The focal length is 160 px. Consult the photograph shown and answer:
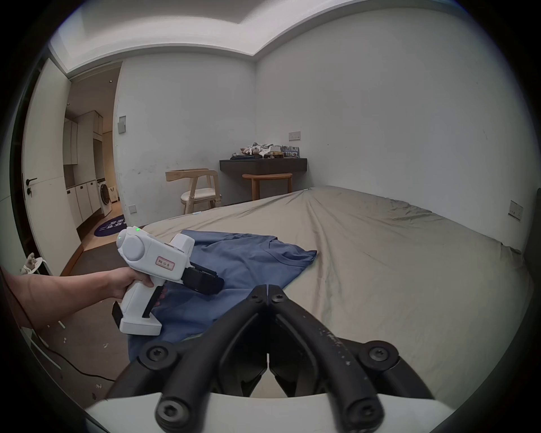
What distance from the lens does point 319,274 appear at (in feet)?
1.210

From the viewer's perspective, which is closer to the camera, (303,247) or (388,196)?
(303,247)

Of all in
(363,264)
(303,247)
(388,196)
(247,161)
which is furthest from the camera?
(247,161)

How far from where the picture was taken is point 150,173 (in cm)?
147.4

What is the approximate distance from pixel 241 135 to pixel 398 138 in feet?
6.205

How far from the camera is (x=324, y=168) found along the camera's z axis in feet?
4.747

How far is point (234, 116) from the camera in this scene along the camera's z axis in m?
1.884

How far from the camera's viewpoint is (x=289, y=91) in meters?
1.473

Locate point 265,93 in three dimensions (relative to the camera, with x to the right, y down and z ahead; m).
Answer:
(-0.077, -1.700, 1.788)

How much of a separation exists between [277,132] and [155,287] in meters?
2.004

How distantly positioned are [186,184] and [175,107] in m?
0.984

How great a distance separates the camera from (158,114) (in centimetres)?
130.2

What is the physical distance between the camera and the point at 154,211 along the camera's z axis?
1625mm

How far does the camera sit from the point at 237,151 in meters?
2.079

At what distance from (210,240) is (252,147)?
5.197 ft

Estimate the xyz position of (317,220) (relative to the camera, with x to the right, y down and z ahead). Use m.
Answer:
(0.203, 0.016, 0.679)

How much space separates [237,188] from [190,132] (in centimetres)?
100.5

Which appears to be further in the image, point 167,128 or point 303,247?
point 167,128

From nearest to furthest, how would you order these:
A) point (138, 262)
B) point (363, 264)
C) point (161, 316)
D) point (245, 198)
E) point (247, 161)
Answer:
point (138, 262)
point (161, 316)
point (363, 264)
point (247, 161)
point (245, 198)

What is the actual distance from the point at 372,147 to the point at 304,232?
39.44 inches

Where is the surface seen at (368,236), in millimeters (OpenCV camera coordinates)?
(369, 72, 531)

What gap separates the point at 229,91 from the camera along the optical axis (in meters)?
1.716

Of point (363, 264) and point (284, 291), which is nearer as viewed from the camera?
point (284, 291)
